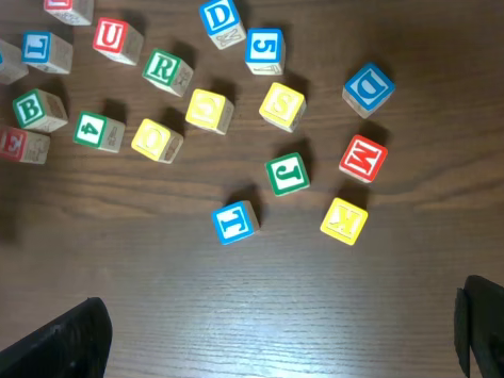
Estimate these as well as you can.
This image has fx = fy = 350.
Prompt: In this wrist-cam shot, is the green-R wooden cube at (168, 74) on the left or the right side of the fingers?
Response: left

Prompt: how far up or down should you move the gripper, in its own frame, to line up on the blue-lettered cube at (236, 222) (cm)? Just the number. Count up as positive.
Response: -7.6

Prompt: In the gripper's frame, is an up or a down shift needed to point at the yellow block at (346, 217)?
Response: down

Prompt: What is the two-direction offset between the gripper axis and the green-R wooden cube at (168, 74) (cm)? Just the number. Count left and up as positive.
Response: 9.5, 3.8

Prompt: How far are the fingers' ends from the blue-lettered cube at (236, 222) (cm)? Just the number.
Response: 20.3

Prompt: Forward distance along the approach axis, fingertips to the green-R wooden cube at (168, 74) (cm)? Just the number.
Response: 25.0

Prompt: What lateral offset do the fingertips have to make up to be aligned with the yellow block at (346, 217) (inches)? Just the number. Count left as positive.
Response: -2.3

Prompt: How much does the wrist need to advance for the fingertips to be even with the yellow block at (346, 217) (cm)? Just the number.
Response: 17.6

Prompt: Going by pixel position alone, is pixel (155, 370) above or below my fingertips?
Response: below

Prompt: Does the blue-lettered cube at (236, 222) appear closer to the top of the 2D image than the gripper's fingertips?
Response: yes

